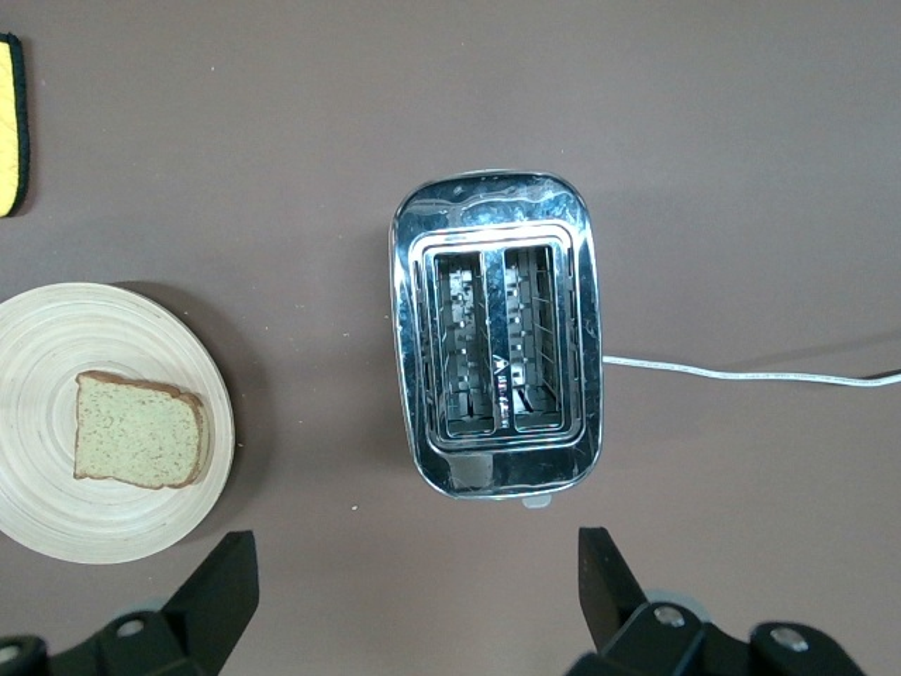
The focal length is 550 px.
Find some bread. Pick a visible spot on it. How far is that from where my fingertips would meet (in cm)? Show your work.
Where the fingertips would meet: at (418, 538), depth ≈ 16.4 cm
Bread: at (142, 435), depth ≈ 56.8 cm
Forward = object depth - fingertip depth = 56.8 - 16.4 = 40.4 cm
Right of the fingertips ≈ -31.6 cm
Down from the fingertips ≈ 4.1 cm
Total distance = sqrt(forward^2 + right^2 + down^2) = sqrt(40.4^2 + (-31.6)^2 + 4.1^2) = 51.5 cm
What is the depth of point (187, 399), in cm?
55.7
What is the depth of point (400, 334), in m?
0.399
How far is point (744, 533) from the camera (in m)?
0.611
